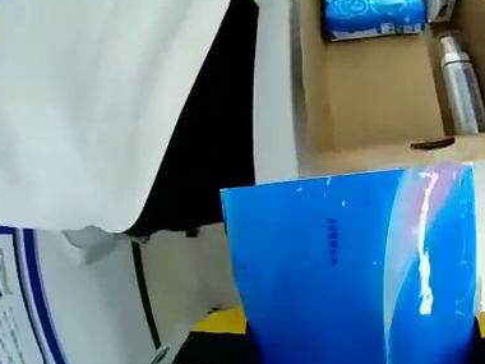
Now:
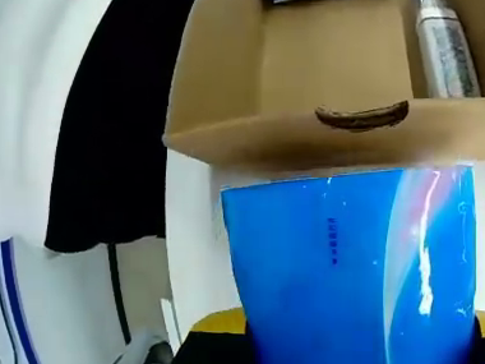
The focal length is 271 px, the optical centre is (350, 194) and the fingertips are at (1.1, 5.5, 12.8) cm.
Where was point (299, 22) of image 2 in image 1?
[352, 59]
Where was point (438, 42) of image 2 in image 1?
[458, 82]
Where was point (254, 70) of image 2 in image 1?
[325, 101]
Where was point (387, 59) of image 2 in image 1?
[422, 91]
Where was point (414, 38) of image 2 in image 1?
[440, 76]
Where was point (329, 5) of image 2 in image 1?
[375, 44]
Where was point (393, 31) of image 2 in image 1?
[425, 69]
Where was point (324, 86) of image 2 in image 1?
[380, 119]
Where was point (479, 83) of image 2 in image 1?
out of view
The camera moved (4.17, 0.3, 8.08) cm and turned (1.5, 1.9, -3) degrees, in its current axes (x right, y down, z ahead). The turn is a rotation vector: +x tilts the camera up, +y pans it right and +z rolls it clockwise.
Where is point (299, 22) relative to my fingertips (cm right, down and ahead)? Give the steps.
Match in image 1: (352, 59)
Lens distortion: too large to triangulate
Depth ≈ 18.1 cm
Right of the camera ≈ -4.1 cm
Down from the camera ≈ -13.7 cm
Offset = (right, down, depth) − fingertips = (-4.1, -13.7, 18.1) − (1.1, 5.5, 12.8) = (-5.2, -19.2, 5.3) cm
Would closing now pinch that exact spot? no
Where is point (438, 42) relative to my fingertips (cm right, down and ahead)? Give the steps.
Match in image 1: (458, 82)
Lens distortion: too large to triangulate
Depth ≈ 14.0 cm
Right of the camera ≈ 5.4 cm
Down from the camera ≈ -9.2 cm
Offset = (right, down, depth) − fingertips = (5.4, -9.2, 14.0) − (1.1, 5.5, 12.8) = (4.3, -14.7, 1.2) cm
Would closing now pinch that exact spot? no
